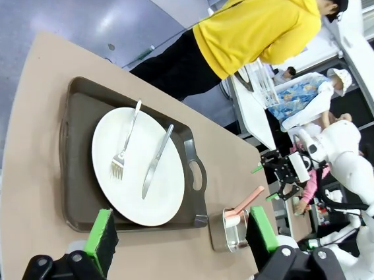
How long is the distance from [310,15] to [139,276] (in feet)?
3.52

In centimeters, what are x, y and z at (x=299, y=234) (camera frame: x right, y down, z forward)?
(109.3, 90.0, 202.1)

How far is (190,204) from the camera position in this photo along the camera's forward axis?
0.60 m

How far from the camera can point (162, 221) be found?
465 mm

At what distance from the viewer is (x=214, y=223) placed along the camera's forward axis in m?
0.62

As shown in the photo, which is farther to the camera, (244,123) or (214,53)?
(244,123)

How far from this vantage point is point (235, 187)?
86.2 centimetres

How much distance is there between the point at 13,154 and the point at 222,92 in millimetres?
3568

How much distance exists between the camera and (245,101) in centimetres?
151.8

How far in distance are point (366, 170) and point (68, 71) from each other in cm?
75.3

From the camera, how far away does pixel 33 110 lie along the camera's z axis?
34.5cm

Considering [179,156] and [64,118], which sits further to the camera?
[179,156]

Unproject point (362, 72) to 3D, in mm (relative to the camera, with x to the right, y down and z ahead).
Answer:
(3559, -1381, 3781)

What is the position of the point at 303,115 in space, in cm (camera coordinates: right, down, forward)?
(102.3, -21.9, 192.6)

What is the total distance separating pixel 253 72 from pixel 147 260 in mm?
1761

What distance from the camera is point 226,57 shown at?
1.03m

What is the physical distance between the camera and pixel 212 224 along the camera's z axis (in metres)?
0.62

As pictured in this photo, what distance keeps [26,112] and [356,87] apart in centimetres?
552.7

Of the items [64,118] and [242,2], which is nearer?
[64,118]

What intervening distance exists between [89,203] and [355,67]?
5307mm

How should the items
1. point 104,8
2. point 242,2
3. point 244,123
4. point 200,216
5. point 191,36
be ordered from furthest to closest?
point 104,8 → point 244,123 → point 191,36 → point 242,2 → point 200,216

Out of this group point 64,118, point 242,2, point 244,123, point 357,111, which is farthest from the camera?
point 357,111

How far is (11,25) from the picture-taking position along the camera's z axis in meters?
1.12
